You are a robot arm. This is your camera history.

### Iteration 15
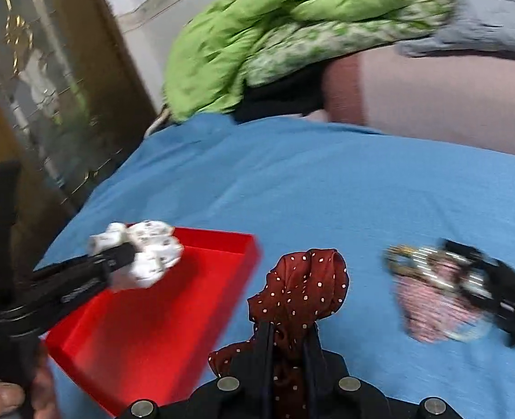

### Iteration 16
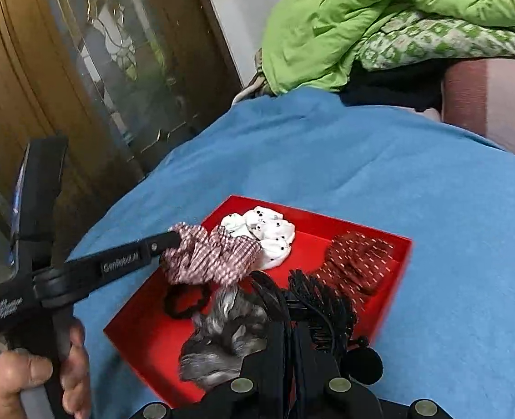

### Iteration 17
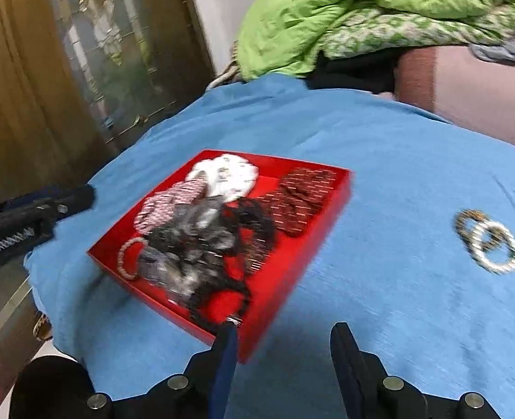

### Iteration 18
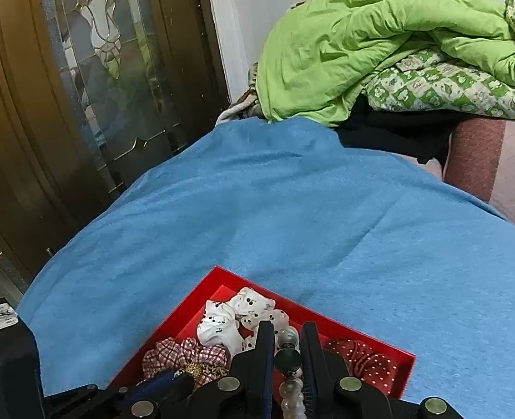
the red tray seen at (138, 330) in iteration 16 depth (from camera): 27.7 centimetres
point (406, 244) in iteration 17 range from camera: 25.2 centimetres
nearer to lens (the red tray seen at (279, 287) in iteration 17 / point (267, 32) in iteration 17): the red tray seen at (279, 287) in iteration 17
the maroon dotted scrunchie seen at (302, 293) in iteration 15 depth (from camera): 11.3 centimetres
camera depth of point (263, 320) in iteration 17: 20.5 centimetres
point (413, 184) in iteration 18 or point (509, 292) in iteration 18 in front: point (509, 292) in iteration 18
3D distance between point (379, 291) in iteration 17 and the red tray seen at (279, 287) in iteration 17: 8.8 centimetres
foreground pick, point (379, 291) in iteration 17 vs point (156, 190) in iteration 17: point (379, 291) in iteration 17
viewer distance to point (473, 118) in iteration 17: 44.1 centimetres
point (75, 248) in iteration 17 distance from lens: 38.5 centimetres
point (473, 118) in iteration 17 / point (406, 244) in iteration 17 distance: 43.0 centimetres
